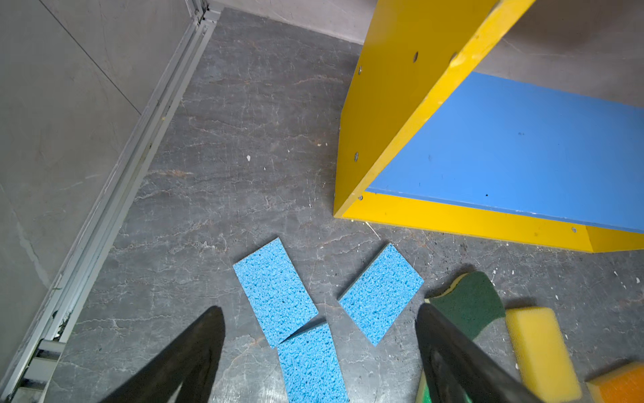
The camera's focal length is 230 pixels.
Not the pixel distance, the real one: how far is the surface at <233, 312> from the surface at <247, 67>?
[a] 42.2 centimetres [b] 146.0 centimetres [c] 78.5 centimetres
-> a
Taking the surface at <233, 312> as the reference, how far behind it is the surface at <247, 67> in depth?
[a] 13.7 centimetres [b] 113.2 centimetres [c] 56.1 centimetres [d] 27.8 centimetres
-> a
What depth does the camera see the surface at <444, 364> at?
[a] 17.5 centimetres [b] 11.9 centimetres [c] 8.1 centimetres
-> c
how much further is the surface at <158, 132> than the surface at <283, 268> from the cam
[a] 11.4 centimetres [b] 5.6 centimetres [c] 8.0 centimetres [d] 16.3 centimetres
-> b
